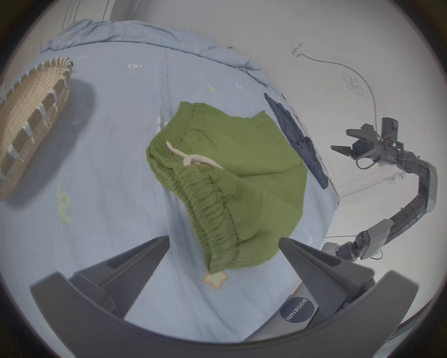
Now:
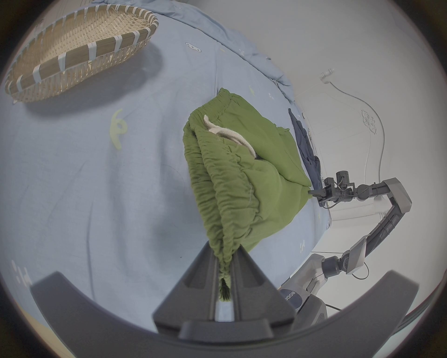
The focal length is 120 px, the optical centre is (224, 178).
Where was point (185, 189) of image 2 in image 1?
[138, 246]
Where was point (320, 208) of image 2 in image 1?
[324, 191]
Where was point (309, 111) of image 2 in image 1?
[288, 90]
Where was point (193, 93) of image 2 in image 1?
[129, 125]
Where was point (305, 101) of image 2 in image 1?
[281, 80]
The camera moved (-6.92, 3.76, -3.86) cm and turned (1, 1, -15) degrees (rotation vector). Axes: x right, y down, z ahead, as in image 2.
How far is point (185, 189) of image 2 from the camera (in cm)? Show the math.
Same point in image 1: (138, 246)
Lens distortion: too large to triangulate
Depth by eye ≈ 14.3 cm
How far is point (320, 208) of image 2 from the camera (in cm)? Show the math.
Same point in image 1: (324, 191)
Lens distortion: too large to triangulate
Depth by eye ≈ 57.4 cm
